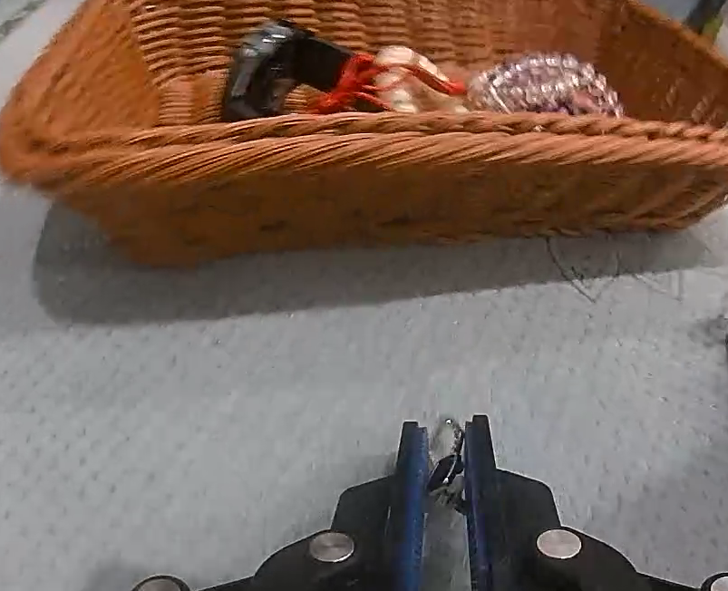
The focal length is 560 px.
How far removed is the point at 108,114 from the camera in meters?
0.184

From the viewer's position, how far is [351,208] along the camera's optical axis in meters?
0.162

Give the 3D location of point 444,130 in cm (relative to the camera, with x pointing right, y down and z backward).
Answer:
(1.9, -4.1, -13.2)

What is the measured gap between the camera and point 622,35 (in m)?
0.265

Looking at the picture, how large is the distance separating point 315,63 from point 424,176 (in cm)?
7.3

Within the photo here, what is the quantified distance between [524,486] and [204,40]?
258mm

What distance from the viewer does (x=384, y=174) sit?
141 mm

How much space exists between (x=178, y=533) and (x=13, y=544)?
46 millimetres

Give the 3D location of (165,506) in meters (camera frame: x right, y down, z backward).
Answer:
(-0.049, 0.050, -0.122)

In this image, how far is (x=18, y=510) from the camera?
0.116m

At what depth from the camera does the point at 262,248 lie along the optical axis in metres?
0.179

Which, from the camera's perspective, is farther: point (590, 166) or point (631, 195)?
point (631, 195)

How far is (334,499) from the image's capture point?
126 mm

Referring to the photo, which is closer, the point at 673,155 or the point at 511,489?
the point at 511,489

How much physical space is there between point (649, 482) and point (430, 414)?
0.207ft

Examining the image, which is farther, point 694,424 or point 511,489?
point 694,424

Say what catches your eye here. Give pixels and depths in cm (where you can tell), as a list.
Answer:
- black watch [264, 69]: 17.1 cm
- red-corded bead bracelet [395, 82]
- small silver trinket [447, 472]: 12.4 cm
- purple bead bracelet [545, 87]
- woven brown basket [359, 146]: 12.4 cm

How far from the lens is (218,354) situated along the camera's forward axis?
0.507 ft
